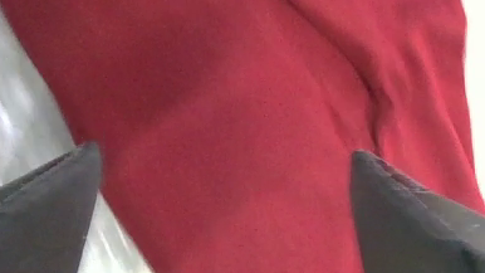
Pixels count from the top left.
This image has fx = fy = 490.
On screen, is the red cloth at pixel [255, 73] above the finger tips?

Yes

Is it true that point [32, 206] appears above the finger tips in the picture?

No

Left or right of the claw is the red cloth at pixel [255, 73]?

Right

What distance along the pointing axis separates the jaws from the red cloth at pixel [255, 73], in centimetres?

6.8 centimetres

